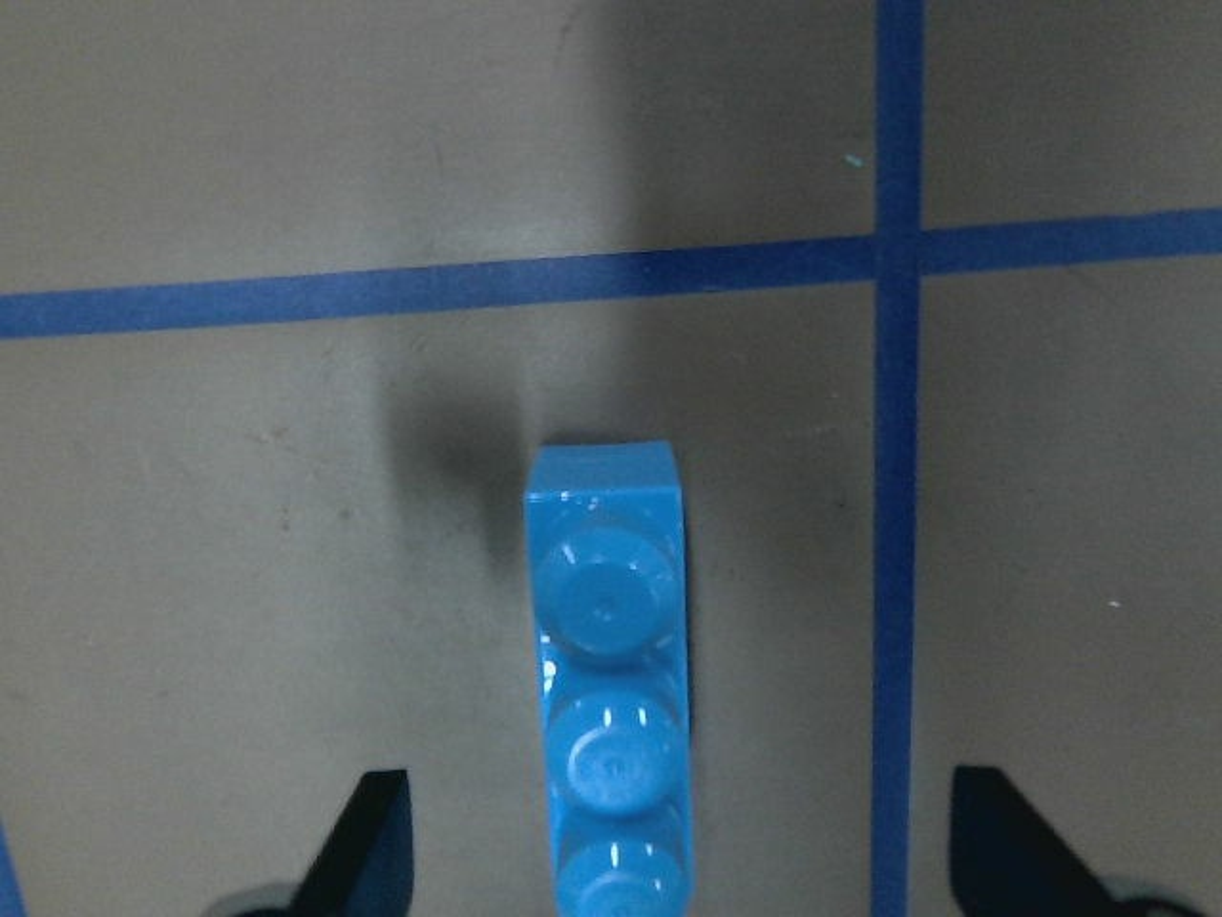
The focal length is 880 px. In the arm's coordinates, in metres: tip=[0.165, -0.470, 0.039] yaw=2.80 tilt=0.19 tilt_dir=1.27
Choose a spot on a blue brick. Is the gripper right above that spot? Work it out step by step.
Blue brick: at (604, 505)
Where the gripper would land: (679, 743)
Error right in the picture ≈ -0.014 m
Error up in the picture ≈ 0.044 m
Picture right, in the arm's axes = (cos(yaw), sin(yaw)) = (cos(2.80), sin(2.80)) = (-0.942, 0.335)
Picture up, in the arm's axes = (-sin(yaw), cos(yaw)) = (-0.335, -0.942)
Move = error right × picture right + error up × picture up = -0.014 × (-0.942, 0.335) + 0.044 × (-0.335, -0.942) = (-0.002, -0.046) m
Goal = tip + move = (0.165, -0.470) + (-0.002, -0.046) = (0.163, -0.516) m
Length of the move = √((-0.002)² + (-0.046)²) = 0.046 m
Lined up (within 0.02 m)? 0.046 ≥ 0.02, so no
